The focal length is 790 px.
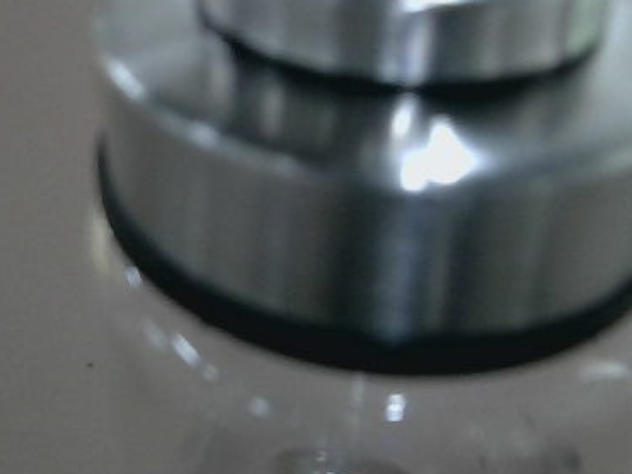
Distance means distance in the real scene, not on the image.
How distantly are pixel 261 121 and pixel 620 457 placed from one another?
0.182 meters

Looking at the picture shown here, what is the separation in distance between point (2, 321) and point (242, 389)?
92 millimetres

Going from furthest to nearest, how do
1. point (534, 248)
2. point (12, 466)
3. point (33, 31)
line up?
point (33, 31) > point (534, 248) > point (12, 466)

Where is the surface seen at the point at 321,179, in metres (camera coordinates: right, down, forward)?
(0.002, -0.023, 0.318)

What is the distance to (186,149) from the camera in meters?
0.325

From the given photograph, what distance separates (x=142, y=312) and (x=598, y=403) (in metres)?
0.174

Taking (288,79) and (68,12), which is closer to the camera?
(288,79)

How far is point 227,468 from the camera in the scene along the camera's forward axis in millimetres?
256

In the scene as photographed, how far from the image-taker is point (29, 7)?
48.1cm

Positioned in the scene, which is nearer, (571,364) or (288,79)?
(571,364)

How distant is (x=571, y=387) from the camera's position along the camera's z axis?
292 millimetres

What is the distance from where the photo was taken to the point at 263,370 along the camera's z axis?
0.287 metres

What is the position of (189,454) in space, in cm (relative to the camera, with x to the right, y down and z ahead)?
(-4.2, 7.2, 26.2)

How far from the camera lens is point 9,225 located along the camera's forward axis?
32.5 cm

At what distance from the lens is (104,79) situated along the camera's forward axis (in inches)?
15.76

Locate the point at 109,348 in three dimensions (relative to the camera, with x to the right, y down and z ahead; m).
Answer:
(-0.076, 0.041, 0.290)

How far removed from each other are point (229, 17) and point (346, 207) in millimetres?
122

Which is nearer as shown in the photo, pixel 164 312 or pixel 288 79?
pixel 164 312

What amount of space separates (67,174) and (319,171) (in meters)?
0.121

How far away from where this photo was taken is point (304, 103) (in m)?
0.347

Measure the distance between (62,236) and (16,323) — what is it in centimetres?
5.0

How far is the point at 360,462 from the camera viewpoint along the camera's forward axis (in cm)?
25.8

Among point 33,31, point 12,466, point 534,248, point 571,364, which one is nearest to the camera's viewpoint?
point 12,466
